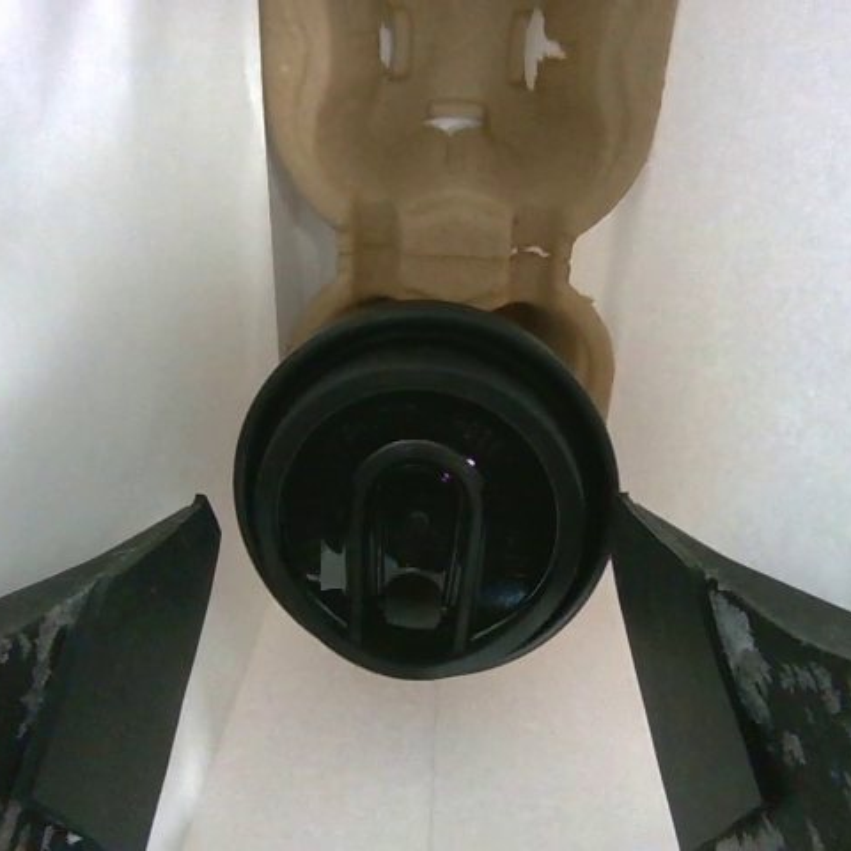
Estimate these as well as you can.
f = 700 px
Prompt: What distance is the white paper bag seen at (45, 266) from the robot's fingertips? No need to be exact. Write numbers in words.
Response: thirteen centimetres

